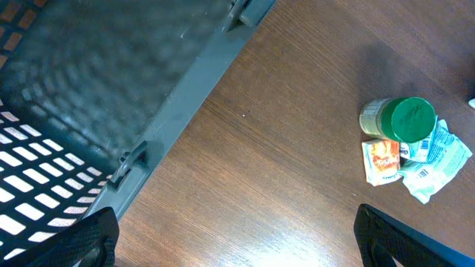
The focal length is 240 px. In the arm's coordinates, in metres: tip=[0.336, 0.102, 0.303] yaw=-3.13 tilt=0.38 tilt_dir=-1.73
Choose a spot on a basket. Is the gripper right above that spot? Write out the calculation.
Basket: pixel (88, 88)
Spot straight below the gripper: (225, 139)
Gap right in the image ≈ -0.204 m
Gap up in the image ≈ 0.078 m
Image right, in the arm's axes = (cos(yaw), sin(yaw)) = (cos(-3.13), sin(-3.13)) = (-1.000, -0.012)
Image up, in the arm's axes = (-sin(yaw), cos(yaw)) = (0.012, -1.000)
Move = gap right × image right + gap up × image up = -0.204 × (-1.000, -0.012) + 0.078 × (0.012, -1.000) = (0.205, -0.076) m
New position = tip + move = (0.336, 0.102) + (0.205, -0.076) = (0.541, 0.026) m
Length of the move = √(0.205² + (-0.076)²) = 0.219 m
Lined up (within 0.02 m)? 0.219 ≥ 0.02, so no
